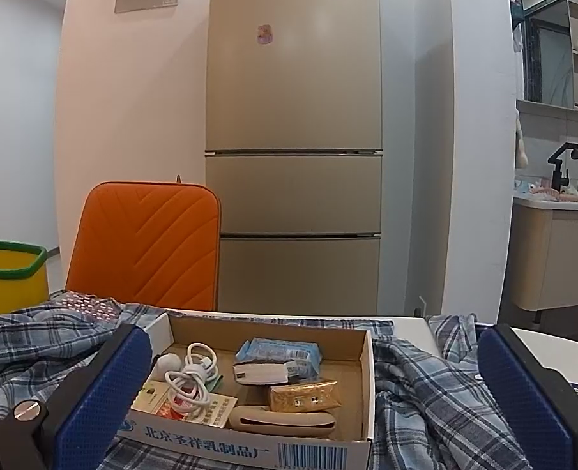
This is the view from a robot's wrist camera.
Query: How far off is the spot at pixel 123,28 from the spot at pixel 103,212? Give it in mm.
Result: 1257 mm
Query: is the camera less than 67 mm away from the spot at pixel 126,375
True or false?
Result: False
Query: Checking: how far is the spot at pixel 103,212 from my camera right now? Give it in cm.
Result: 71.0 cm
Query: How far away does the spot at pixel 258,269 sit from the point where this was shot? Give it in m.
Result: 1.171 m
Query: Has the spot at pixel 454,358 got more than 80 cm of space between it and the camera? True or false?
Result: False
